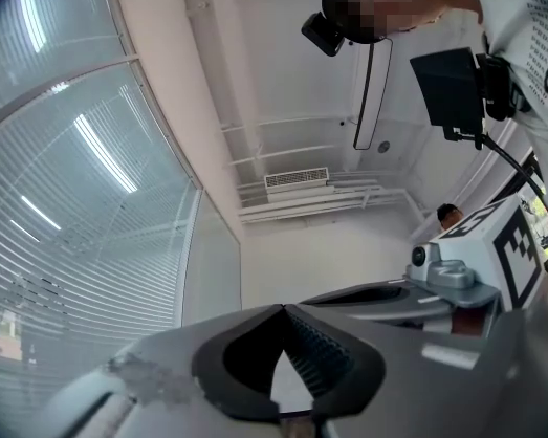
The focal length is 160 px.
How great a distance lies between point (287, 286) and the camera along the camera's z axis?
208.6 cm

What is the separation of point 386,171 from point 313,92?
1.932 meters

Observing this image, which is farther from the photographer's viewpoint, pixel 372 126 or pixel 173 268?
pixel 372 126

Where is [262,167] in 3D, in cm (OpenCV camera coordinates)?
(-17.8, -79.5, 235.3)

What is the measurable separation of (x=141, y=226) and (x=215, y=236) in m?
0.869

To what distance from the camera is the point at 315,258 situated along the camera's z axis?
91.65 inches

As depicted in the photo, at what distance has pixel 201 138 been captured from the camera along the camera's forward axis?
137.4 cm

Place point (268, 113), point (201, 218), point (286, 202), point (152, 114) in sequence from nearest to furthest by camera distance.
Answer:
point (152, 114) < point (201, 218) < point (268, 113) < point (286, 202)

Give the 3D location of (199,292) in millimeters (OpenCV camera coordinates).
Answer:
(-537, 530, 1021)

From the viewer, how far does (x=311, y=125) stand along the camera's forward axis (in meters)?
1.986

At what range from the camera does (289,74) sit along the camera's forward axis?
1465 millimetres

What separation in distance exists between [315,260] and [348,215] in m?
1.144

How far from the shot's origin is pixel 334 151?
2.264m

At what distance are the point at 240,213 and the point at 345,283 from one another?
1841 millimetres

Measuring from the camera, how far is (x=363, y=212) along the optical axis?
283.9cm

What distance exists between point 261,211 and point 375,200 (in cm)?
194.7

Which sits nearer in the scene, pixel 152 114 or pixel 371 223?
pixel 152 114

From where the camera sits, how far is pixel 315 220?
2.743 m

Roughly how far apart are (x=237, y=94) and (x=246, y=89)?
127 millimetres

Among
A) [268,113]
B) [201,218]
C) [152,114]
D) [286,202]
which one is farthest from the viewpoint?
[286,202]

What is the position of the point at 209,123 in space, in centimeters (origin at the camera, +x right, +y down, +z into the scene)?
(-73.6, -108.3, 156.5)

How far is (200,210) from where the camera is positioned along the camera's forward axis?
1.260 meters

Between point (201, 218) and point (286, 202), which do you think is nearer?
point (201, 218)
